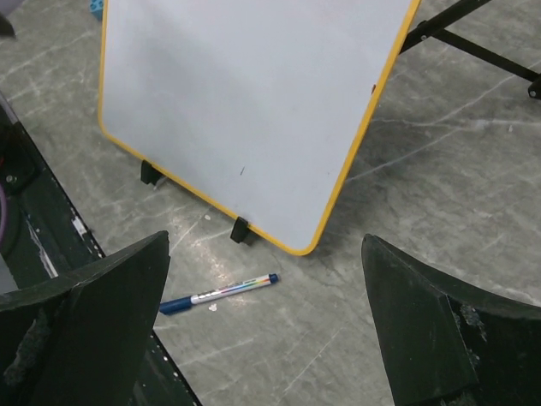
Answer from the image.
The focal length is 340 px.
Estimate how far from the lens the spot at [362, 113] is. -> 272 mm
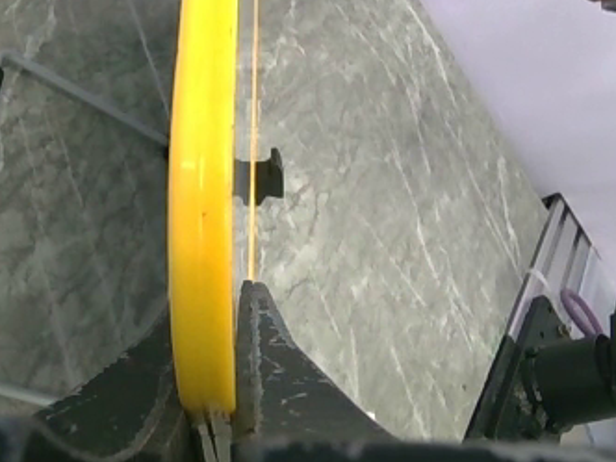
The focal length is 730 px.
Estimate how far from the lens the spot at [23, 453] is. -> 35 mm
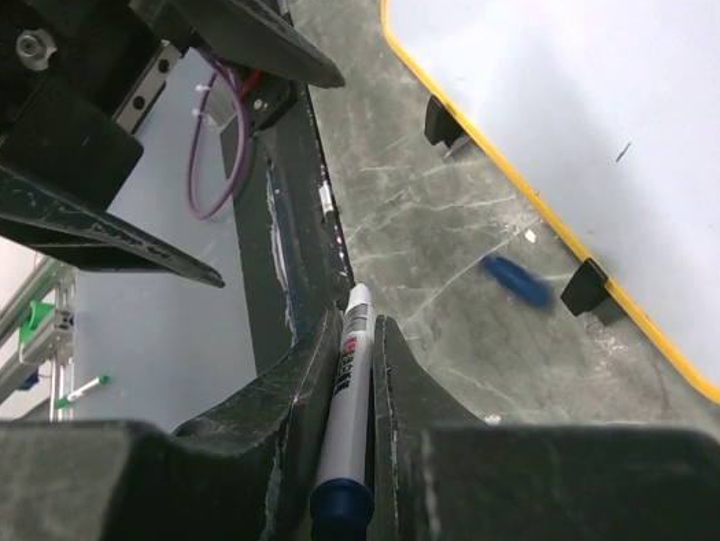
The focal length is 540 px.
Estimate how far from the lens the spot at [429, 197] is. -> 364 mm
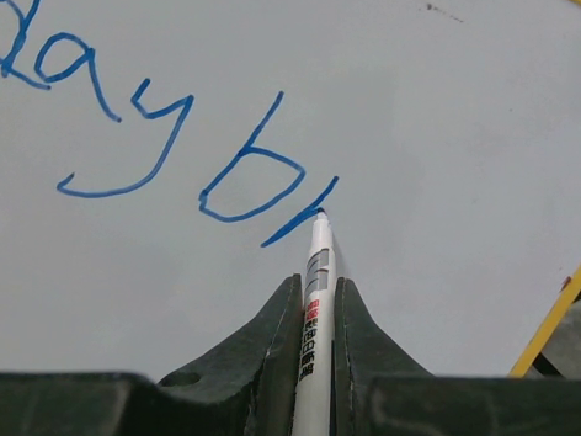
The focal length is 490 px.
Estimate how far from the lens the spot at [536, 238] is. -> 196 mm
